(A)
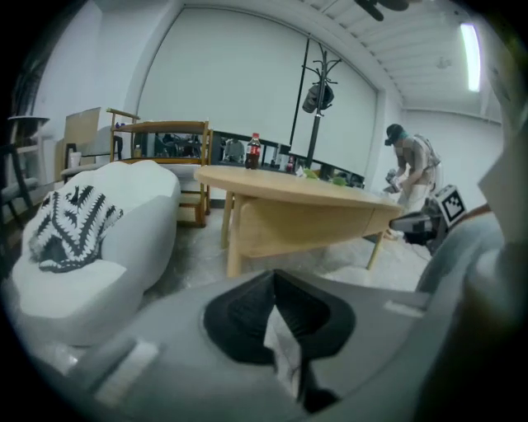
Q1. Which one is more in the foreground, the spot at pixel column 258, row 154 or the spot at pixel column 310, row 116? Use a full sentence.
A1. Looking at the spot at pixel column 258, row 154 and the spot at pixel column 310, row 116, the camera sits closer to the spot at pixel column 258, row 154.

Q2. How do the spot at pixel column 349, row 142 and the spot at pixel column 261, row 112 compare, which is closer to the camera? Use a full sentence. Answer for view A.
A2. Looking at the spot at pixel column 349, row 142 and the spot at pixel column 261, row 112, the camera sits closer to the spot at pixel column 261, row 112.

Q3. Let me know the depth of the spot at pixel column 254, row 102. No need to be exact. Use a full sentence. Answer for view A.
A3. Measured from the camera, the spot at pixel column 254, row 102 is 105 cm away.

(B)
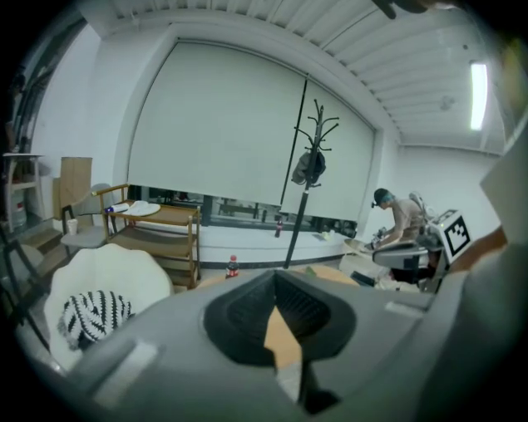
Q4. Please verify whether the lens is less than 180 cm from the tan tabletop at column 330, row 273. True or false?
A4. true

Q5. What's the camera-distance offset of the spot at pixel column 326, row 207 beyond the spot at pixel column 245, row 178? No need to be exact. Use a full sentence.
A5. The distance from the camera to the spot at pixel column 326, row 207 exceeds that to the spot at pixel column 245, row 178 by 42 cm.

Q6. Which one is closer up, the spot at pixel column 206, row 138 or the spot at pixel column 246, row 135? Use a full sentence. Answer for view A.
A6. Weighing the spot at pixel column 206, row 138 against the spot at pixel column 246, row 135 for camera distance, the nearer is the spot at pixel column 206, row 138.

